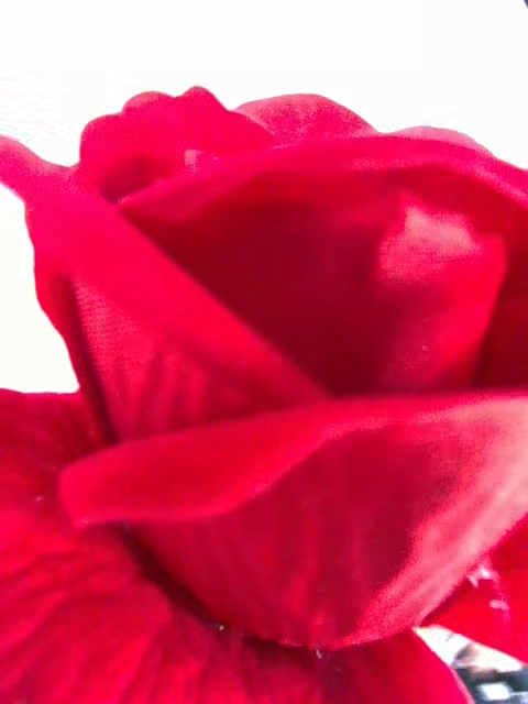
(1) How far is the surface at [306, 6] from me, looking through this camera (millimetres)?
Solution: The surface at [306, 6] sits about 195 mm away.
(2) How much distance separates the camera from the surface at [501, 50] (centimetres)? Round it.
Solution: Roughly 29 cm.
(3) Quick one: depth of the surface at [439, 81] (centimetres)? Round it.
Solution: About 26 cm.
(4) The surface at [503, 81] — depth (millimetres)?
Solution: That's 300 mm.
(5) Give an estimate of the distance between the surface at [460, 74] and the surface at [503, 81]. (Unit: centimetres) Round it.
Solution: 5 cm or so.
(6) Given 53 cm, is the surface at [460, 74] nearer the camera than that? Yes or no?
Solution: Yes.
